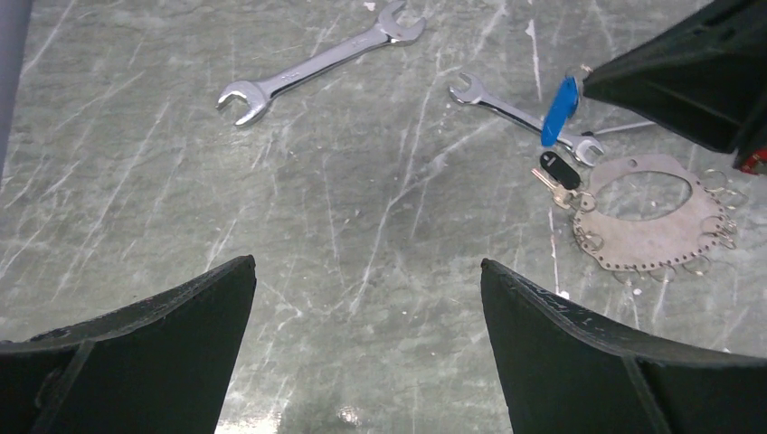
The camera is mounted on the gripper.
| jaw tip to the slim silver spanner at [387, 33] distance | 324mm. |
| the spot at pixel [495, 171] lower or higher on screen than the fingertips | Higher. |
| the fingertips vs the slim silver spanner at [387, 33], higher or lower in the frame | Lower. |
